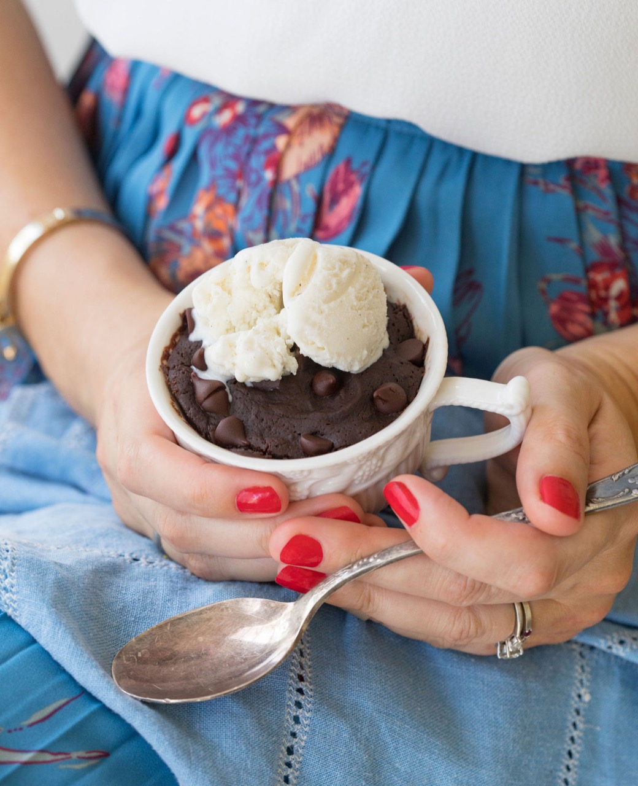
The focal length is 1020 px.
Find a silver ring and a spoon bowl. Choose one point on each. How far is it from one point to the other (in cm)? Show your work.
Silver ring: at (517, 634), depth ≈ 33.0 cm
Spoon bowl: at (208, 651), depth ≈ 30.8 cm
Gap across the image ≈ 9.8 cm
Depth gap = 33.0 − 30.8 = 2.2 cm
Total distance = √(gap across the image² + depth gap²) = √(9.8² + 2.2²) = 10.0 cm
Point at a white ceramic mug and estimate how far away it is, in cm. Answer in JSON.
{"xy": [385, 443], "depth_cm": 29.9}
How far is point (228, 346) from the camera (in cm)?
30.5
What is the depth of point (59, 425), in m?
0.435
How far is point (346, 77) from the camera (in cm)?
37.5
